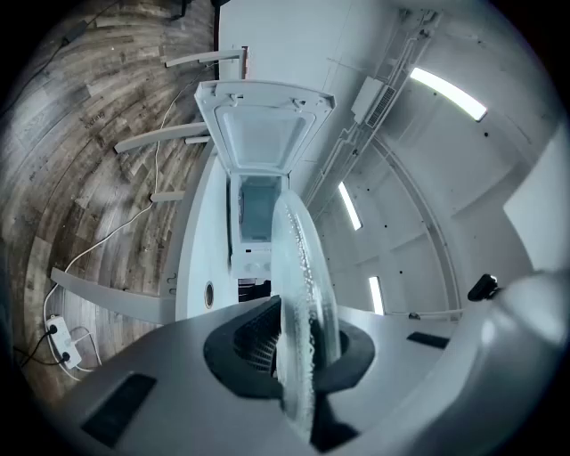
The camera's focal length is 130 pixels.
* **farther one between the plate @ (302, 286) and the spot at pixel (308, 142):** spot at pixel (308, 142)
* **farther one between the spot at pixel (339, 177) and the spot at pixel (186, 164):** spot at pixel (339, 177)
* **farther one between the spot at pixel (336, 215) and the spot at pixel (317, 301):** spot at pixel (336, 215)
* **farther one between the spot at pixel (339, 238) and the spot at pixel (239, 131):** spot at pixel (339, 238)
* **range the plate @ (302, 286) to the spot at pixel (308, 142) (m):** 0.35
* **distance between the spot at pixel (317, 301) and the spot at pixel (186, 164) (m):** 1.69
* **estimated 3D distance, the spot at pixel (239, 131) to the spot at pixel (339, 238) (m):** 4.69
